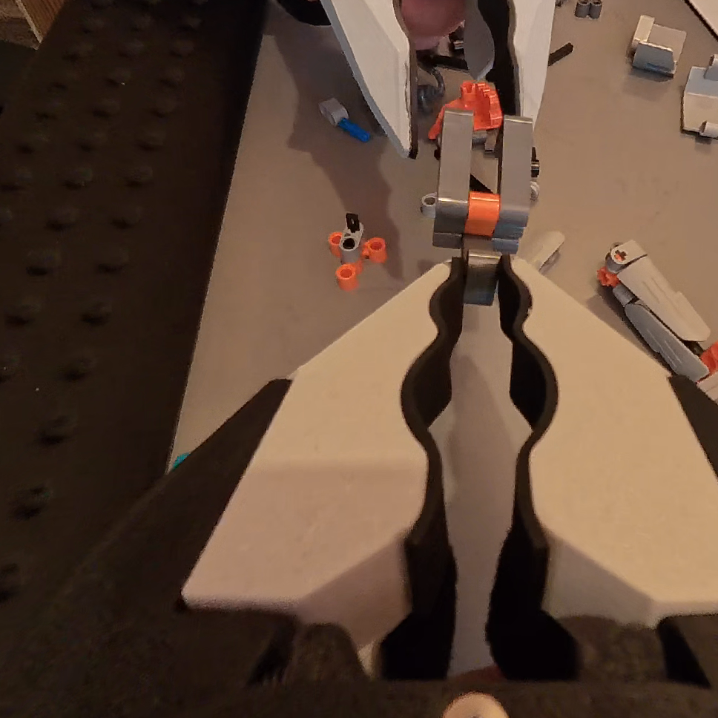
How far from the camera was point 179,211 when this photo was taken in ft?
0.830

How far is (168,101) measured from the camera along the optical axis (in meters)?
0.282

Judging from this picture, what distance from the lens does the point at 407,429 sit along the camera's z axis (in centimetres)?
8.6

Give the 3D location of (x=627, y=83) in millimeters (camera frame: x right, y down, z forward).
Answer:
(147, -151, 293)

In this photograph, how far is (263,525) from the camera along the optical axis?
0.251 ft

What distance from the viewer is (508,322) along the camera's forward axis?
12.3cm

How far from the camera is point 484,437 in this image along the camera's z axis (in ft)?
0.677

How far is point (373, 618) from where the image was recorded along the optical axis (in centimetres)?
7.4

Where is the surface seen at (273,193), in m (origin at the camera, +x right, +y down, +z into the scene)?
(-0.035, -0.076, 0.278)

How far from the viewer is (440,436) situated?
20.9 cm

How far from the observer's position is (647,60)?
285mm

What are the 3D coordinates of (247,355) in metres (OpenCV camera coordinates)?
(-0.038, -0.003, 0.236)
